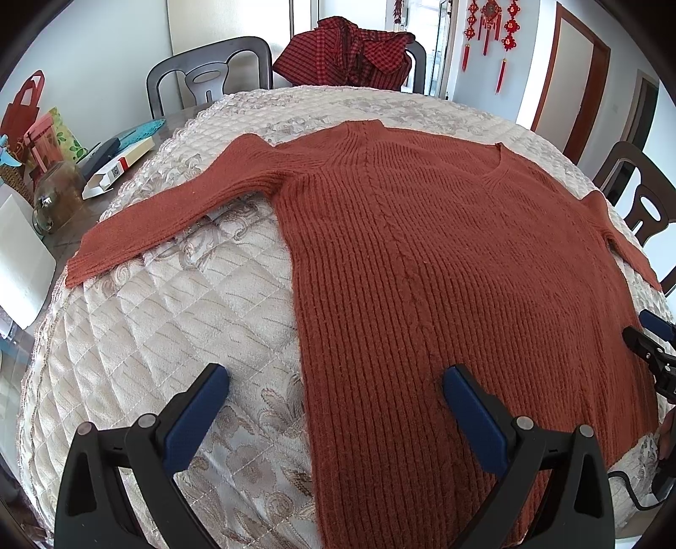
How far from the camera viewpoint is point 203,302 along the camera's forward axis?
0.132m

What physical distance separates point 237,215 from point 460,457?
0.197 metres

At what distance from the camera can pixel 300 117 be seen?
0.308m

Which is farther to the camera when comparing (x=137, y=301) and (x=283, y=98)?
(x=283, y=98)

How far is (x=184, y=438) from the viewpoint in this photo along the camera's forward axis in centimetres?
6.3

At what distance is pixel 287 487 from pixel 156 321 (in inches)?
4.38

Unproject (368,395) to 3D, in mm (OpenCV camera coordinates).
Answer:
(14, 43, 100)

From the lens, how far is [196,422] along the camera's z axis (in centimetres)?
7.3

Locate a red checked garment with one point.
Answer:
[347, 51]

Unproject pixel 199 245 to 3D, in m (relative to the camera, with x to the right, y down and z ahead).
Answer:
(-0.090, -0.030, 0.157)

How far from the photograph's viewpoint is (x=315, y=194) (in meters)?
0.173

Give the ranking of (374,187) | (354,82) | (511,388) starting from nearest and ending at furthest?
(511,388) → (374,187) → (354,82)

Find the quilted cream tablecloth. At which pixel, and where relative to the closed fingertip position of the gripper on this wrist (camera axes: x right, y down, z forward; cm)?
(169, 321), offset (-9.2, -1.7, -0.6)

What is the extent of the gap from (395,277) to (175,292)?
12.7cm

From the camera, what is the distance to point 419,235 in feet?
0.491

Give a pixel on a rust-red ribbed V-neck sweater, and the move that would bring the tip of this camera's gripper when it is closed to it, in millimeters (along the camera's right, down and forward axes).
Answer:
[444, 262], offset (61, -50, 4)

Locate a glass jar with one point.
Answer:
(57, 194)

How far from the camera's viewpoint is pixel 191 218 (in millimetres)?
158

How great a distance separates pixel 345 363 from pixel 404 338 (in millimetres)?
30

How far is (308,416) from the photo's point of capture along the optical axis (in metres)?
0.096

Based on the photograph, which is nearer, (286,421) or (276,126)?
(286,421)
